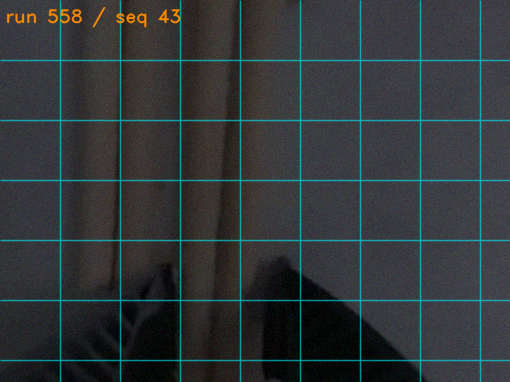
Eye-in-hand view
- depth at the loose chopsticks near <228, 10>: 0.11 m.
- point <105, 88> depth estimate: 0.11 m.
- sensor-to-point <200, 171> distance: 0.12 m.
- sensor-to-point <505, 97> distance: 0.12 m.
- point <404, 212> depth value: 0.12 m.
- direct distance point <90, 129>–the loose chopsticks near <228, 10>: 0.03 m.
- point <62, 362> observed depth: 0.10 m.
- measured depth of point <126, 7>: 0.11 m.
